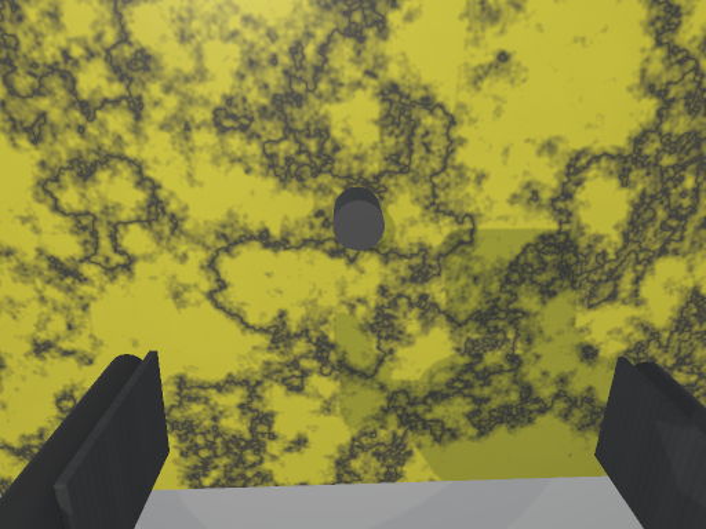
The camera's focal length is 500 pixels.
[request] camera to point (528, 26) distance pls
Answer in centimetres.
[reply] Point (528, 26) is at a depth of 20.6 cm.
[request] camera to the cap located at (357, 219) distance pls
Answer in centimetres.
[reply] The cap located at (357, 219) is at a depth of 20.5 cm.
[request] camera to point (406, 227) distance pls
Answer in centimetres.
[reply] Point (406, 227) is at a depth of 23.5 cm.
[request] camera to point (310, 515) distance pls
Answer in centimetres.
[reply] Point (310, 515) is at a depth of 152.8 cm.
